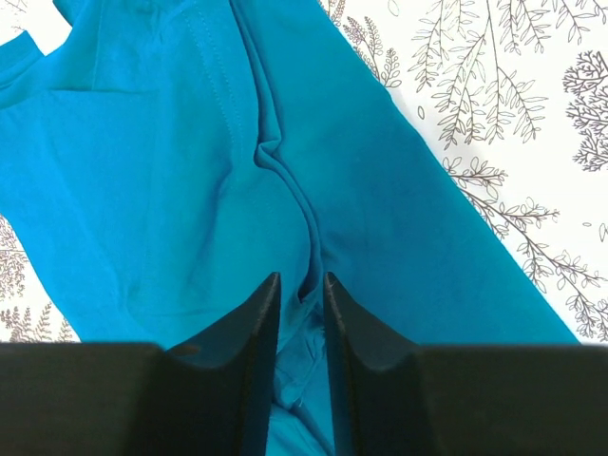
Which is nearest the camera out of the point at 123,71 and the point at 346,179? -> point at 346,179
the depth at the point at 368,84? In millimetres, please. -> 162
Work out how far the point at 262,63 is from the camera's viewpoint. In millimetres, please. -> 175
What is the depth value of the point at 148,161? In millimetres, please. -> 200
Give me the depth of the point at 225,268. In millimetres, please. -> 197
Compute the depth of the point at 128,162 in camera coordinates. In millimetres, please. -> 204
